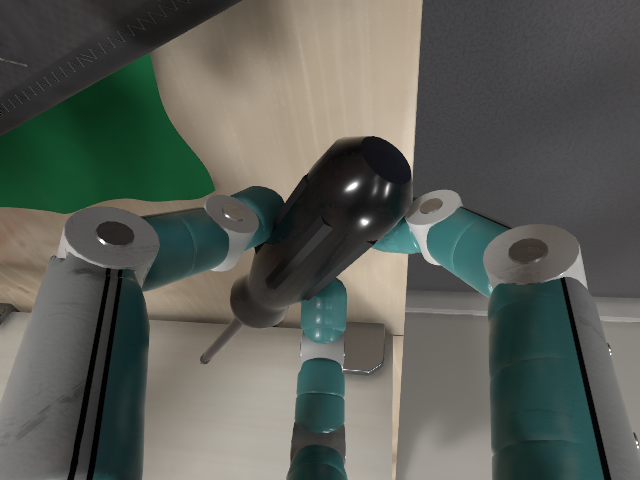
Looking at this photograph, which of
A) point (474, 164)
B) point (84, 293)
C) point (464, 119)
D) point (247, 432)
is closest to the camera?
point (84, 293)

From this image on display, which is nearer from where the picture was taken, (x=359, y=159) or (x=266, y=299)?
(x=359, y=159)

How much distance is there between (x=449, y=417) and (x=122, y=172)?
48.29 inches

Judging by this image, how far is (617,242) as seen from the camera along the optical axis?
118.1 cm

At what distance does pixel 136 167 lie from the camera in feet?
0.818

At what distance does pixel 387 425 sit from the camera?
29.3 cm

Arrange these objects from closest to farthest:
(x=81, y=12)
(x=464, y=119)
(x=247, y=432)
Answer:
(x=81, y=12)
(x=247, y=432)
(x=464, y=119)

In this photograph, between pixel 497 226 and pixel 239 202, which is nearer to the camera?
pixel 497 226

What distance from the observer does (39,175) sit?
0.266 meters

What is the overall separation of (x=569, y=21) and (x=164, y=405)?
101.4 centimetres

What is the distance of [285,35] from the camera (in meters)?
0.179

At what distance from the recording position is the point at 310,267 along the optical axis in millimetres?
111

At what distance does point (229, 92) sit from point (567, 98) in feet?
3.220

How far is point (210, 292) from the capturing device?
13.95 inches

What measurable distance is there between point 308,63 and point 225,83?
48mm

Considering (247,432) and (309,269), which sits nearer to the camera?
(309,269)

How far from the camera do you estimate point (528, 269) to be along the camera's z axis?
72 mm

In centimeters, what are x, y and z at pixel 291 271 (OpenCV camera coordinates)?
(-0.9, 1.0, 11.5)

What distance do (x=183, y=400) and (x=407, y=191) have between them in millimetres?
319

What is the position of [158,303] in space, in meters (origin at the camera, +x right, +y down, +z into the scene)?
(-0.170, 0.067, 0.384)

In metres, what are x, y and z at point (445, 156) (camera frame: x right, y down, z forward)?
(0.360, -0.239, 1.049)

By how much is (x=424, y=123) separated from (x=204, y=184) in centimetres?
86.4

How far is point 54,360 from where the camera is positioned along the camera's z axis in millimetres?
53
